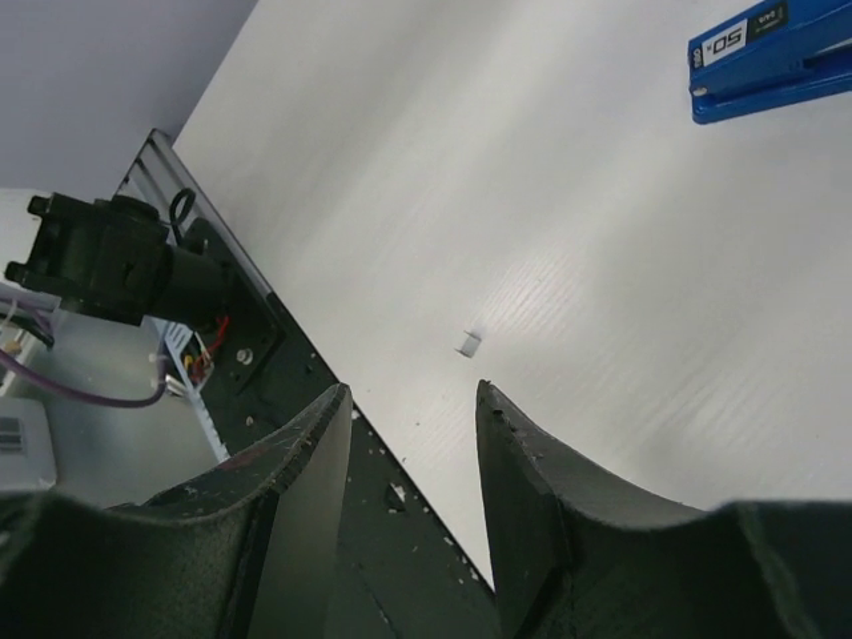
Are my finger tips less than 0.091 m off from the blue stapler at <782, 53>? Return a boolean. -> false
